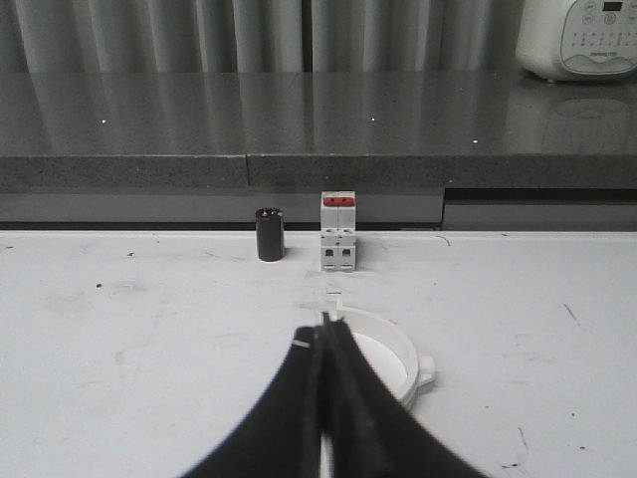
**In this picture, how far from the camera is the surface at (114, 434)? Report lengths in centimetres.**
It's about 32.5 centimetres away.

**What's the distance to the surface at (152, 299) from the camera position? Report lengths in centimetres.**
46.9 centimetres.

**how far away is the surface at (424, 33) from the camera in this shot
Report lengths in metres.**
Somewhere near 1.088 metres.

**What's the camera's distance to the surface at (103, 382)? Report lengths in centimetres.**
It's 36.9 centimetres away.

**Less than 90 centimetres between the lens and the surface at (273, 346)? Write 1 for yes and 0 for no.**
1

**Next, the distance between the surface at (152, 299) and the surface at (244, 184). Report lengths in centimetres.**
Looks like 17.0 centimetres.

